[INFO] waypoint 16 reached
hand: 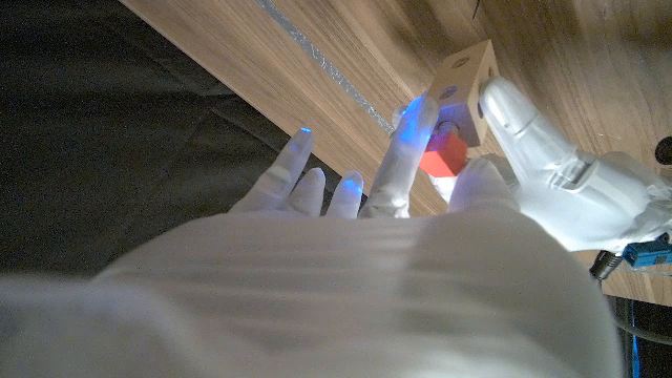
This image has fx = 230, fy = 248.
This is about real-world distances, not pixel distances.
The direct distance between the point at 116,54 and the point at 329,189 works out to 49.8 cm.
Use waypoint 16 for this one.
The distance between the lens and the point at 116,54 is 41.5 cm.
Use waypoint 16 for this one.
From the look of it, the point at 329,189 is 66.7 cm from the camera.
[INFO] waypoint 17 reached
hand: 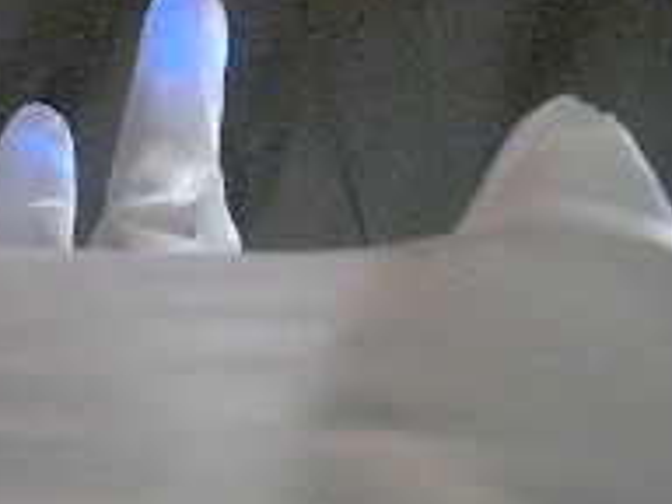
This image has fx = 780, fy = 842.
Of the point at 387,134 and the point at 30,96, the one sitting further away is the point at 387,134.
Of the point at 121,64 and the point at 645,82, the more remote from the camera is the point at 645,82.
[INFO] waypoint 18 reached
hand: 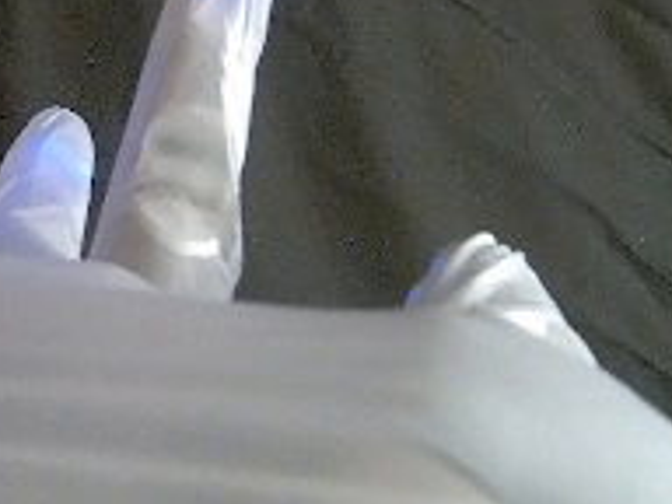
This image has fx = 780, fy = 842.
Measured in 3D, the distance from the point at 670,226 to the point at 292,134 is 33.5 cm.
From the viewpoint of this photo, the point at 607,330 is 78.2 cm away.
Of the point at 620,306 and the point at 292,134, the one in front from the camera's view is the point at 292,134.
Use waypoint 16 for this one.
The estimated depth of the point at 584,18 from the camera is 20.5 cm.
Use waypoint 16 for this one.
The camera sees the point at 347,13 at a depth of 28.0 cm.
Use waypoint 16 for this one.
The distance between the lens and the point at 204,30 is 39.2 cm.
